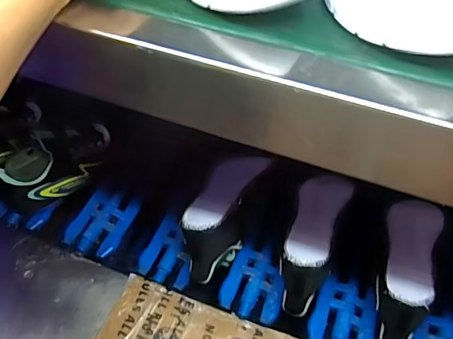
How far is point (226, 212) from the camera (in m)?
0.651
